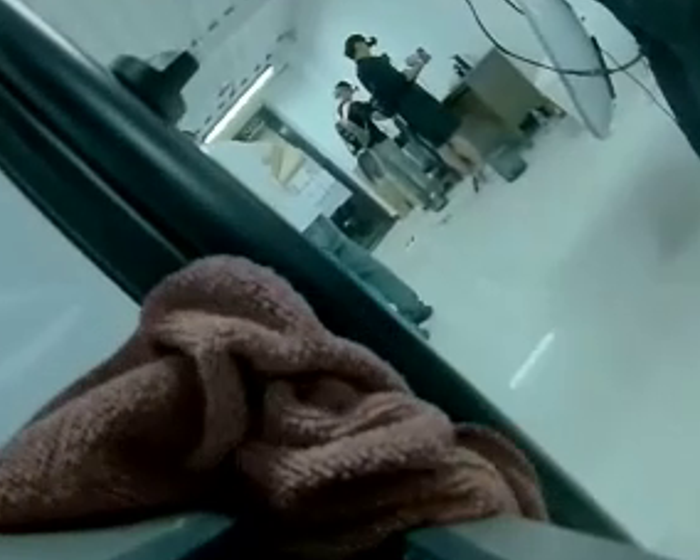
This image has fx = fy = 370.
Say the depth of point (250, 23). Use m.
It's roughly 3.136m from the lens.
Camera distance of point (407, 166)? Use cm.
Point (407, 166) sits about 384.1cm away.
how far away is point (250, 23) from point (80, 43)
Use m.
It comes to 1.791m.
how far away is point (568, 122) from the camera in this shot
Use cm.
231.8cm.
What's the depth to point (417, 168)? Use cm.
Roughly 384.9cm.
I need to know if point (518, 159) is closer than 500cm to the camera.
Yes.
